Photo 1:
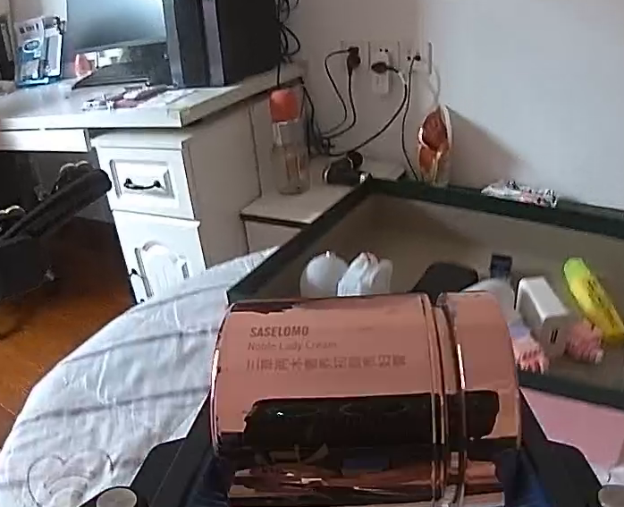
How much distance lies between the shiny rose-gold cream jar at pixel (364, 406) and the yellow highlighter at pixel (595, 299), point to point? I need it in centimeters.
Around 38.7 cm
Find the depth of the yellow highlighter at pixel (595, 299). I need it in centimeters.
Around 40.5 cm
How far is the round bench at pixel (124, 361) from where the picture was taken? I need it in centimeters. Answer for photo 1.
Around 41.3 cm
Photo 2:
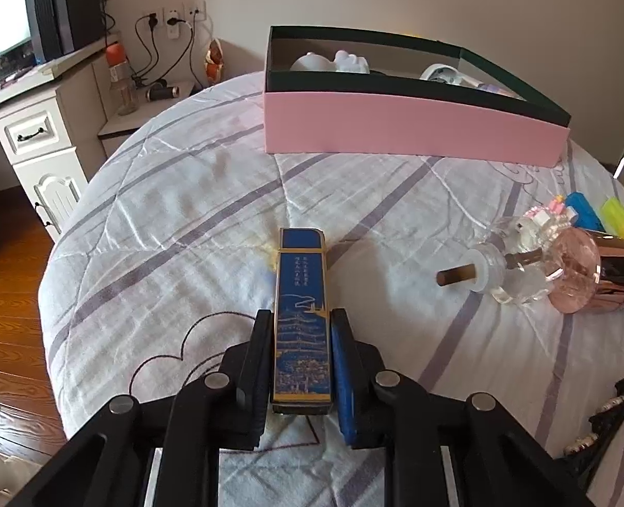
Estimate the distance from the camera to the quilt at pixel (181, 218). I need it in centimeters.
Around 16.1 cm
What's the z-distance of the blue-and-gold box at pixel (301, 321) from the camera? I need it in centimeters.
Around 10.7 cm
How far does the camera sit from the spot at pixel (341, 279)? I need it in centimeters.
Around 14.2 cm
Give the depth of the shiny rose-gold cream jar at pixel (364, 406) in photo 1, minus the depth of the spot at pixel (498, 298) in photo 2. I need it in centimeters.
-4.9 cm
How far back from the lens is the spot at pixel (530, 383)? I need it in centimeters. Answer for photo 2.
Around 10.6 cm
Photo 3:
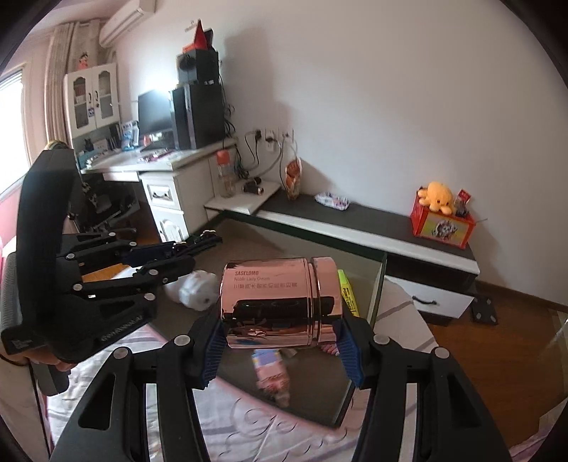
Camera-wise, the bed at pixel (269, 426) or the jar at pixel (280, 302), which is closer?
The jar
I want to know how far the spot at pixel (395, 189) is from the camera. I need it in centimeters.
Around 106.7 cm
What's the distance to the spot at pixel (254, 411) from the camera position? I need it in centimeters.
Around 17.3 cm
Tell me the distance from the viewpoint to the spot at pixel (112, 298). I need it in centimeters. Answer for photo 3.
Around 11.1 cm
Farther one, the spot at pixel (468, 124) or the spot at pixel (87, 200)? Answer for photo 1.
The spot at pixel (468, 124)
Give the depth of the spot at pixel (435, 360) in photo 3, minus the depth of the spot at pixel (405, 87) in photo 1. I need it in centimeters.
-136.3 cm
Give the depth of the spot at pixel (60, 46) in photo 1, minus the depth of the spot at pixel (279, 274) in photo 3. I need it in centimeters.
181.7 cm
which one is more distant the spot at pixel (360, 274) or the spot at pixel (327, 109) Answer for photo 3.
The spot at pixel (327, 109)
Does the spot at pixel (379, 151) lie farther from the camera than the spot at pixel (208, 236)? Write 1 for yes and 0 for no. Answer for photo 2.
1
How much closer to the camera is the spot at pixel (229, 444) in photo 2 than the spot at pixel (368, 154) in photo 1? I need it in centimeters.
148.4 cm
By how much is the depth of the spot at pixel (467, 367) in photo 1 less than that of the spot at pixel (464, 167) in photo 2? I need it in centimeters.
13.1 cm
